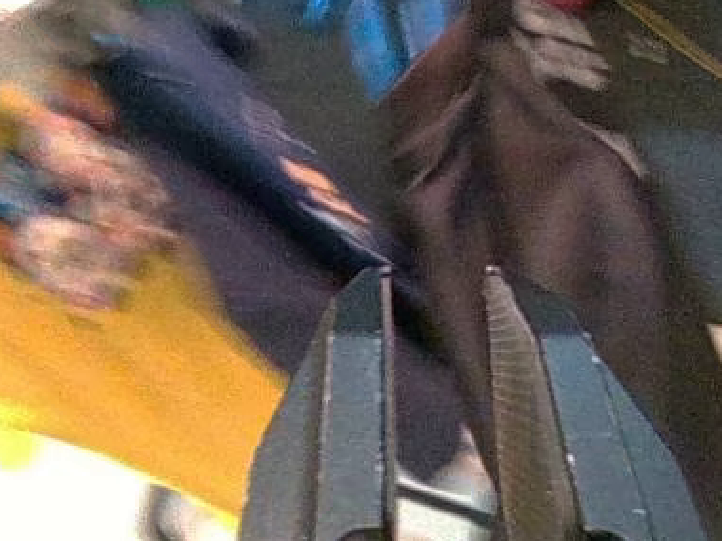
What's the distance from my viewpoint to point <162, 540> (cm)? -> 105.1 cm.
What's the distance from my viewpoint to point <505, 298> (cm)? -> 10.1 cm.
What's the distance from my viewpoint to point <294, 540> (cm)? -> 6.9 cm.
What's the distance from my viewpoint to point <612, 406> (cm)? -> 8.0 cm.
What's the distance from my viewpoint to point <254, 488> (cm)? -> 7.2 cm.
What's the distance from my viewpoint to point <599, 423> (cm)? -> 7.8 cm.
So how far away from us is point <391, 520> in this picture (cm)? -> 7.0 cm.
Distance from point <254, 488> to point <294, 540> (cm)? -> 0.6 cm.
